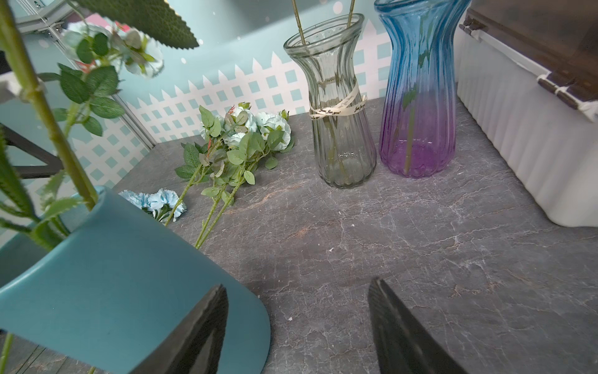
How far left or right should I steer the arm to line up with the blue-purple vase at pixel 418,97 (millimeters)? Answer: 156 millimeters to the right, more or less.
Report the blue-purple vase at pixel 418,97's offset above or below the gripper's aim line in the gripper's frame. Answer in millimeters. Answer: It's 58 millimeters up in the gripper's frame.
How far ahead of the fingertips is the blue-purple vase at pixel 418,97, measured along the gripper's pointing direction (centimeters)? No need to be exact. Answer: It's 22 centimeters.
